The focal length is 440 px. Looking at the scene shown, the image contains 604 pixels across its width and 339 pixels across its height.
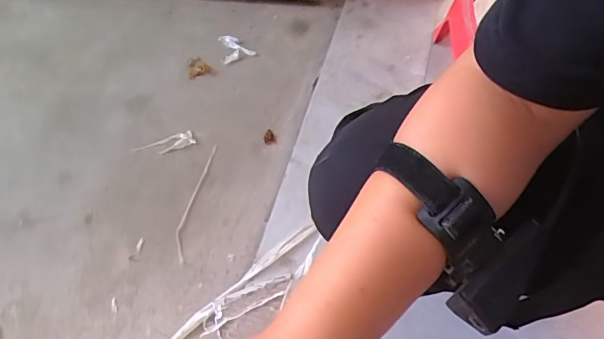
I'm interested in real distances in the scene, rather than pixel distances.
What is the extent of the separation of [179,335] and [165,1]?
30.80 inches

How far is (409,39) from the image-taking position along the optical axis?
97.8 centimetres

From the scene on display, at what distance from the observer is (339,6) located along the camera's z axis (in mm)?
1089

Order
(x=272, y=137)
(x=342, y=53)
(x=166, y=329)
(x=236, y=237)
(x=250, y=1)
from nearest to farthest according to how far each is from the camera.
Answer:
(x=166, y=329), (x=236, y=237), (x=272, y=137), (x=342, y=53), (x=250, y=1)

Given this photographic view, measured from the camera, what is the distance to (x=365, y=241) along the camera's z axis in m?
0.237

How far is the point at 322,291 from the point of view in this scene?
0.747ft

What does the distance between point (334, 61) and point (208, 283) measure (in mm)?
502

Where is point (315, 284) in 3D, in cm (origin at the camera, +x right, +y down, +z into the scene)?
(0.7, 6.1, 23.2)

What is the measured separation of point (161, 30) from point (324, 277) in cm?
93.6

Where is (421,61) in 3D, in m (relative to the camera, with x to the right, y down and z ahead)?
(0.253, -0.229, 0.931)

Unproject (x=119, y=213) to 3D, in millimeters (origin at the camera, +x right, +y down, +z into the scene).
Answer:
(-312, 76, 751)

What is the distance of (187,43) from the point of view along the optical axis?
102.4 centimetres

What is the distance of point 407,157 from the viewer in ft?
0.850

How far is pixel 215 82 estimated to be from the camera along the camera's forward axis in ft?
2.976

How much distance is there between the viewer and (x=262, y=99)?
34.22 inches

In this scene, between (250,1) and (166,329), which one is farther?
(250,1)

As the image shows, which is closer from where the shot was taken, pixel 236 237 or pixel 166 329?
pixel 166 329

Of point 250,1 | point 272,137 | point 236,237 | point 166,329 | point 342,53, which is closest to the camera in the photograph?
point 166,329

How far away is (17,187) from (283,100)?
1.674 ft

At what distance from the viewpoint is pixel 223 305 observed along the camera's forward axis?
0.637m

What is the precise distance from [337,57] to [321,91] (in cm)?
13.2

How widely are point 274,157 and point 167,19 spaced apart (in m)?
0.470

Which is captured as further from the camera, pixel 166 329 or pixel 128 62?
pixel 128 62
